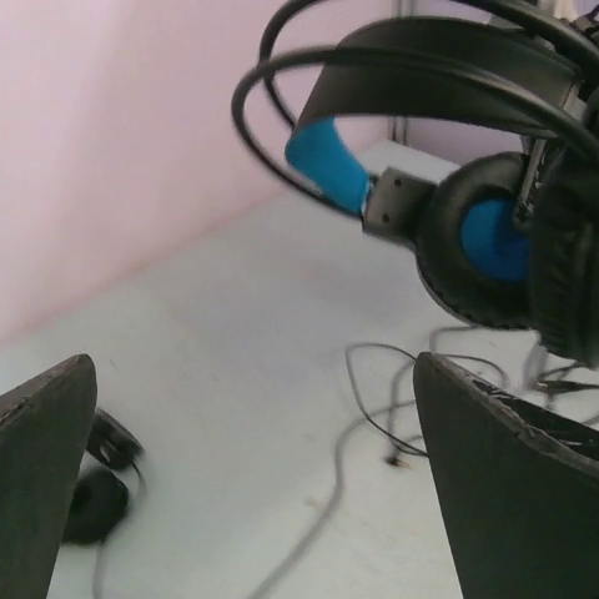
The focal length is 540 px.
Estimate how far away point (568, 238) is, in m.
0.200
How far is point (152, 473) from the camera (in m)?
0.537
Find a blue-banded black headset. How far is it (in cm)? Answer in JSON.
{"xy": [558, 237], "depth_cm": 20.2}
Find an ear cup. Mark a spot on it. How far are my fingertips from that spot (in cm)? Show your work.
Where the fingertips would meet: pixel (254, 364), depth ≈ 14.9 cm
Ear cup: pixel (471, 248), depth ≈ 29.8 cm
Forward = object depth - fingertip depth = 29.8 - 14.9 = 14.9 cm
Right of the fingertips ≈ 11.8 cm
Down from the fingertips ≈ -4.6 cm
Straight-line distance = sqrt(forward^2 + right^2 + down^2) = sqrt(14.9^2 + 11.8^2 + (-4.6)^2) = 19.6 cm
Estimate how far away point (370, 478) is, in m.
0.508
